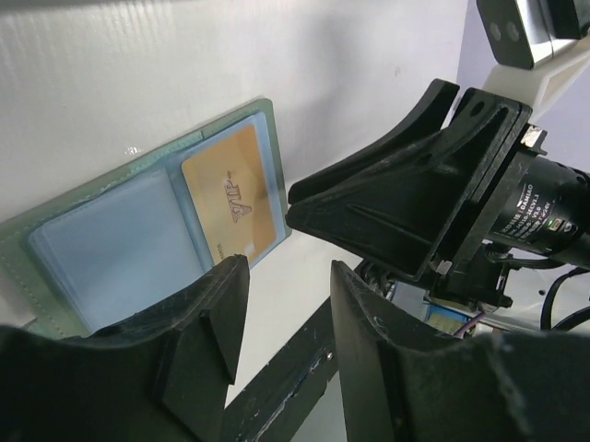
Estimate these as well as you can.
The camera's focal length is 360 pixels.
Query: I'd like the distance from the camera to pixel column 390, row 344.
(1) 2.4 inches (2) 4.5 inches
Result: 1
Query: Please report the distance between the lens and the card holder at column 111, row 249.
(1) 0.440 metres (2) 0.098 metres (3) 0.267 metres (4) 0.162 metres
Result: 4
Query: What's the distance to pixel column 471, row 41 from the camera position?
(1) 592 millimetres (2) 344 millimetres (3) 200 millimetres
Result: 1
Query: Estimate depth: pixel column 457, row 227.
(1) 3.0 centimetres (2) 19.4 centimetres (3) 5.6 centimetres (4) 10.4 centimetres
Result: 2
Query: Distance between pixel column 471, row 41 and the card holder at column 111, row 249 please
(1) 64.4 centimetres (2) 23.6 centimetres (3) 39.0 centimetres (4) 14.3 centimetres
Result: 1
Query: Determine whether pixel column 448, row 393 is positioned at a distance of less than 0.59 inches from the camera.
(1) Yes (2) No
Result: 2
